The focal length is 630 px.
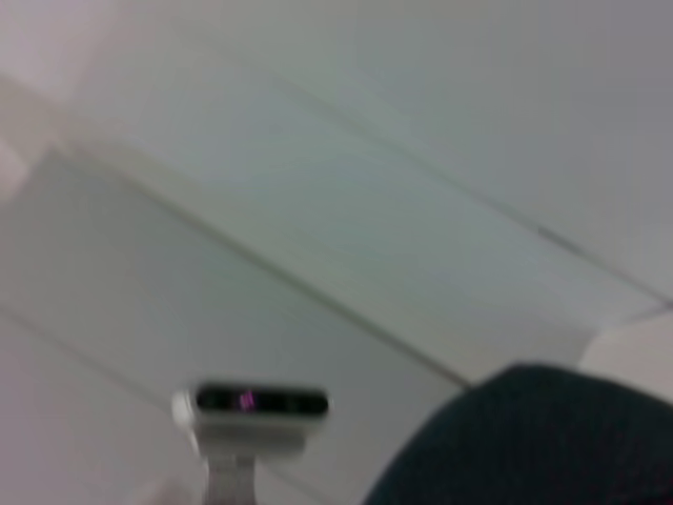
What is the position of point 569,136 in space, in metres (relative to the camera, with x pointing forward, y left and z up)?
(0.430, -0.151, 0.080)

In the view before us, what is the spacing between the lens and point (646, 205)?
454mm

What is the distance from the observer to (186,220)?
128.4 cm

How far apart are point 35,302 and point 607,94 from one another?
120.7 centimetres

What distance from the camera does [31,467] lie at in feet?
4.15

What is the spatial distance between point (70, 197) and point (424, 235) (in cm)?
89.2

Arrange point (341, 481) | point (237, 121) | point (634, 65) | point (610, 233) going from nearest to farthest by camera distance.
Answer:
point (634, 65) < point (610, 233) < point (237, 121) < point (341, 481)

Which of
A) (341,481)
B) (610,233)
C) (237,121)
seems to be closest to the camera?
(610,233)

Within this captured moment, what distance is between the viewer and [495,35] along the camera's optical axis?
0.39 m

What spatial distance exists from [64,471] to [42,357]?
0.23 metres

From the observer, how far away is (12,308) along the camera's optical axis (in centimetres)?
128.8

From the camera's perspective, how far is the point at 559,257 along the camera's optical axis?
1.891 feet

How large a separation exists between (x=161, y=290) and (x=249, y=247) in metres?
0.22

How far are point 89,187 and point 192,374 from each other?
432 mm

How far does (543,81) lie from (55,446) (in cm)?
121.2

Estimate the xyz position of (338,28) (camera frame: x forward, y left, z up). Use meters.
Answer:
(0.457, 0.004, 0.162)

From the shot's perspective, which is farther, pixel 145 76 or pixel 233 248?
pixel 233 248

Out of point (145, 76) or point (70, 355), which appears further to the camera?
point (70, 355)

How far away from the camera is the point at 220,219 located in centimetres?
113.6

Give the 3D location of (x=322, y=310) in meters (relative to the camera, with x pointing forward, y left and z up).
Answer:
(1.261, 0.042, -0.111)

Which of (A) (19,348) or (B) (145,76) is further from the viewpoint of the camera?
(A) (19,348)

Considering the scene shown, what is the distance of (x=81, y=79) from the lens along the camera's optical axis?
86.1cm

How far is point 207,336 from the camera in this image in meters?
1.27
